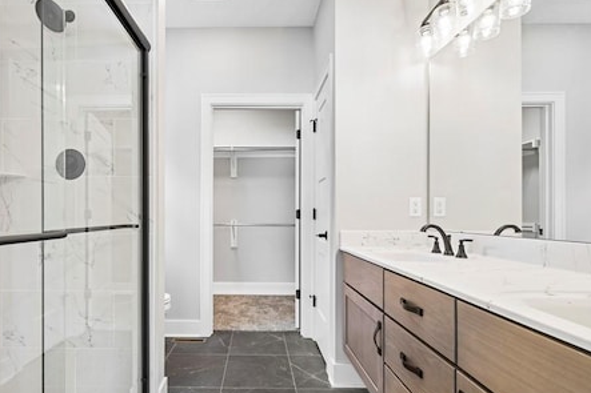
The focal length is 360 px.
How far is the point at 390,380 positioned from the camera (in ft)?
4.84

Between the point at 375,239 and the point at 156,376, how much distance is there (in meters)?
1.47

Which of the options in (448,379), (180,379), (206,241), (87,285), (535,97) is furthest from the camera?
(206,241)

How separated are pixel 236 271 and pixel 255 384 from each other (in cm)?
270

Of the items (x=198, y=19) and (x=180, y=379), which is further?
(x=198, y=19)

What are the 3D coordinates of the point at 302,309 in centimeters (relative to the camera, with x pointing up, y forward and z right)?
(-101, 315, 5)

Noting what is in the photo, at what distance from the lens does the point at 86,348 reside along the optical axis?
4.14 ft

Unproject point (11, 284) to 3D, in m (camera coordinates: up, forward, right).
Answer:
(-0.35, 1.31, -1.14)

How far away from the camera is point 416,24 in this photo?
2.46 m

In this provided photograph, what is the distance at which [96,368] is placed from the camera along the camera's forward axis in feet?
4.26

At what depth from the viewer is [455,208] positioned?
219cm

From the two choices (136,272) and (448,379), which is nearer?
(448,379)

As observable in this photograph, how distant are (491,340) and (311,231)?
224 cm

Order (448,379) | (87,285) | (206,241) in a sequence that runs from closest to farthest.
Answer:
(448,379), (87,285), (206,241)

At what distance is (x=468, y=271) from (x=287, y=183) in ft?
11.8

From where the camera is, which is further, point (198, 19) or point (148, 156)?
point (198, 19)

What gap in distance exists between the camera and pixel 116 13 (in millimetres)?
1471

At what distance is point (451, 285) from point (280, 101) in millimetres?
2411

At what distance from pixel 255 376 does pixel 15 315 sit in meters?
1.41

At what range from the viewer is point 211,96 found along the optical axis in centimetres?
307

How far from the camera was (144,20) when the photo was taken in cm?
179

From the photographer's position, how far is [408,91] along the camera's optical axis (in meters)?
2.40

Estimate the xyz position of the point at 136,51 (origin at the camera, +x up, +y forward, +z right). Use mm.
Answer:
(690, 1716, -766)
